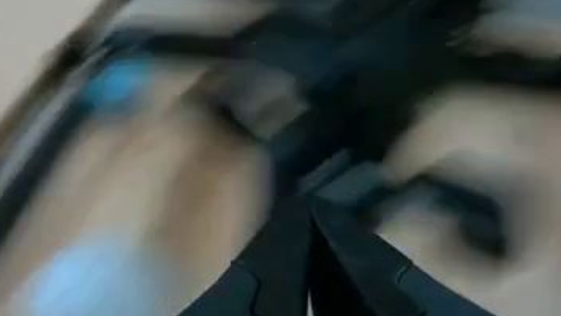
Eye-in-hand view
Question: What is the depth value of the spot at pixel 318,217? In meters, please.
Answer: 0.09 m

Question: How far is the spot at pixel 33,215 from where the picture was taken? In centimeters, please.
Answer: 40 cm

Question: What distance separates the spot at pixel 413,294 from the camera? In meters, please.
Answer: 0.07 m

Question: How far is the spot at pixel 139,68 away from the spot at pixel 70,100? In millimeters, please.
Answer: 74 mm

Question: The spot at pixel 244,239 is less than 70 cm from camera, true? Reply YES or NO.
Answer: YES

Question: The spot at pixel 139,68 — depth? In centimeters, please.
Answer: 51 cm

